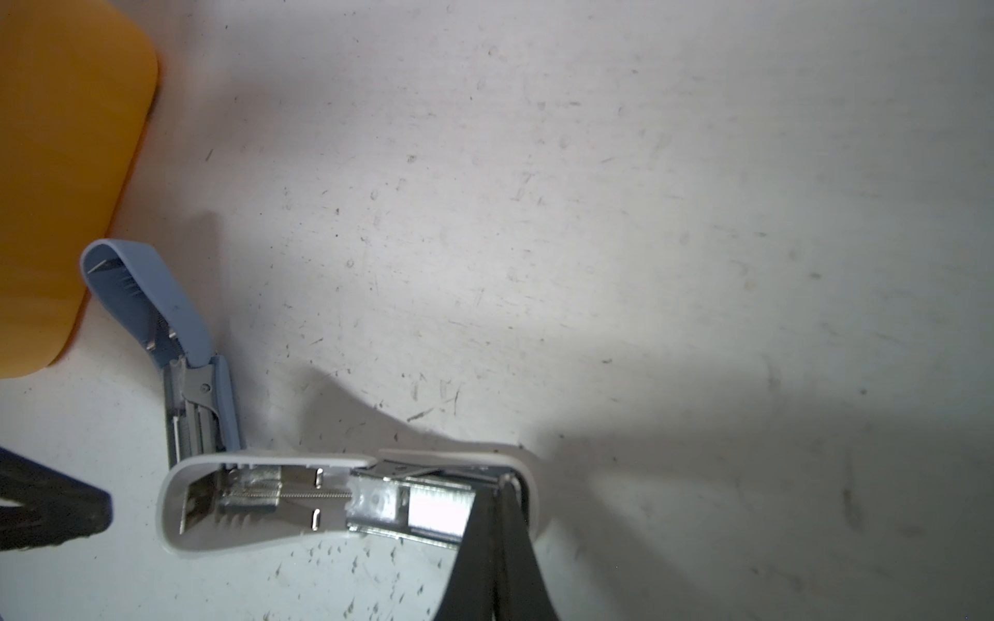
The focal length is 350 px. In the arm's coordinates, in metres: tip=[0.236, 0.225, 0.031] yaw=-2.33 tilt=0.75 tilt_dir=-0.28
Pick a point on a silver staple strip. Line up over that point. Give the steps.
Silver staple strip: at (433, 507)
Going straight down, the gripper lands at: (510, 487)
Error right in the image ≈ -0.023 m
Error up in the image ≈ -0.006 m
Image right, in the arm's axes = (cos(yaw), sin(yaw)) = (cos(-2.33), sin(-2.33)) = (-0.688, -0.725)
Image up, in the arm's axes = (-sin(yaw), cos(yaw)) = (0.725, -0.688)
Move = error right × image right + error up × image up = -0.023 × (-0.688, -0.725) + (-0.006) × (0.725, -0.688) = (0.011, 0.021) m
New position = tip + move = (0.236, 0.225) + (0.011, 0.021) = (0.247, 0.246) m
Length of the move = √(0.011² + 0.021²) = 0.024 m
Already lined up (within 0.02 m)? 0.024 ≥ 0.02, so no
